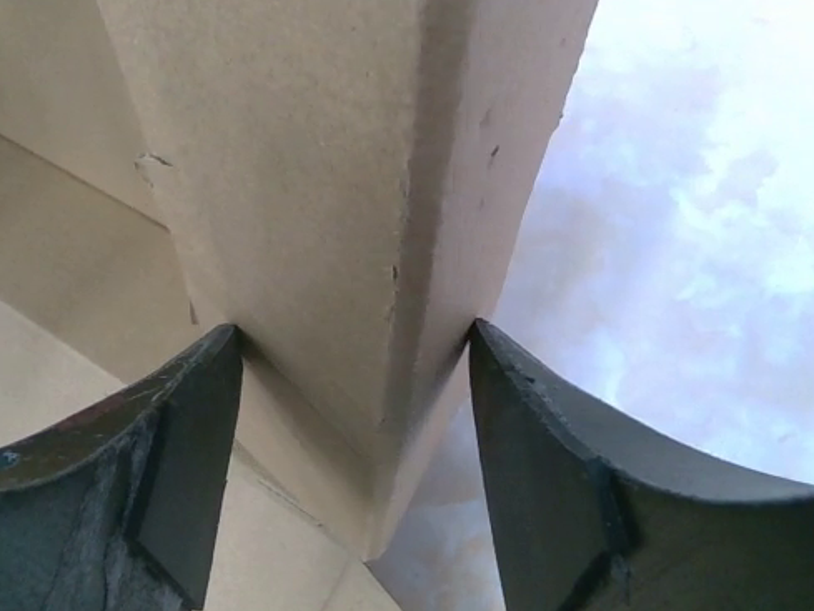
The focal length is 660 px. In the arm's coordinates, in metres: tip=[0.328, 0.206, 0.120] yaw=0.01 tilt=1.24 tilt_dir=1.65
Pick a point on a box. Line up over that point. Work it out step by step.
Box: at (307, 95)
Where the gripper would land: (356, 338)
Gap right in the picture ≈ 0.010 m (as if seen from straight overhead; perspective puts the point's pixel left of the landing spot)
Gap up in the picture ≈ 0.012 m
Picture right, in the arm's axes = (cos(yaw), sin(yaw)) = (cos(0.01), sin(0.01)) = (1.000, 0.010)
Picture up, in the arm's axes = (-sin(yaw), cos(yaw)) = (-0.010, 1.000)
Move = gap right * picture right + gap up * picture up = 0.010 * (1.000, 0.010) + 0.012 * (-0.010, 1.000) = (0.010, 0.012) m
Target = tip + move = (0.328, 0.206) + (0.010, 0.012) = (0.338, 0.218) m
Length of the move = sqrt(0.010^2 + 0.012^2) = 0.016 m
Lined up to begin with (within 0.02 m)? 0.016 < 0.02, so yes
